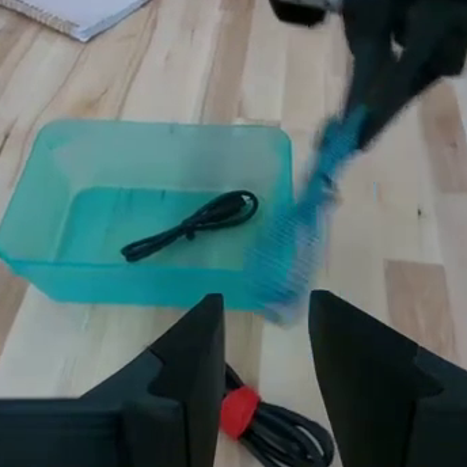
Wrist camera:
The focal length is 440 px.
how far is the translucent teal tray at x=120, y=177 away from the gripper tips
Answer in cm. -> About 29.4cm.
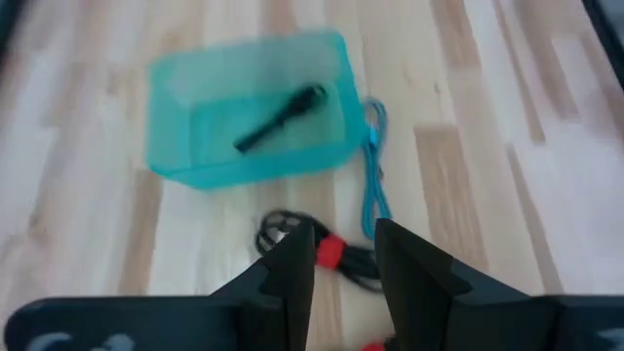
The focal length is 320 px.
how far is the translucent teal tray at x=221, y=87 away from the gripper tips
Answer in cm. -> About 30.3cm.
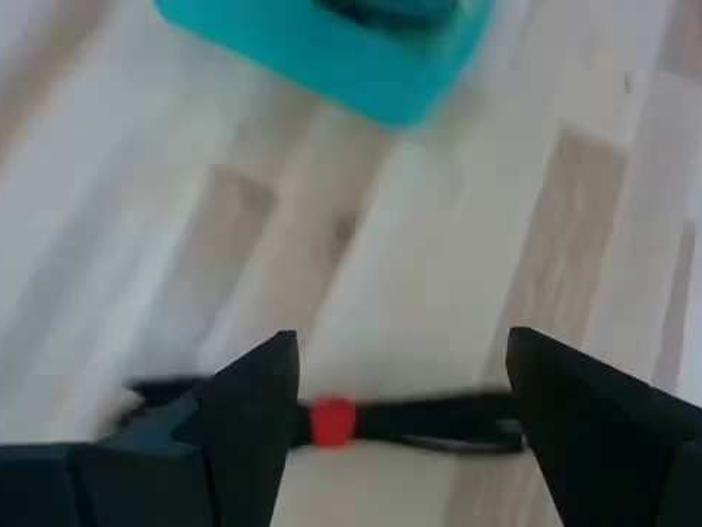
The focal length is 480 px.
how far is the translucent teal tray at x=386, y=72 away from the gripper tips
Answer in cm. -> About 17.3cm.
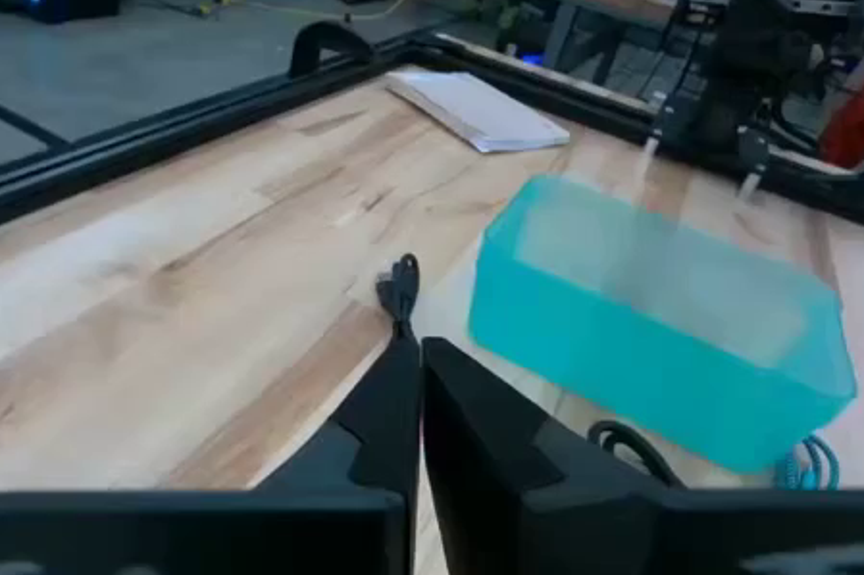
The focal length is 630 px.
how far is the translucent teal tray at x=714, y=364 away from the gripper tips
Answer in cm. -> About 24.2cm.
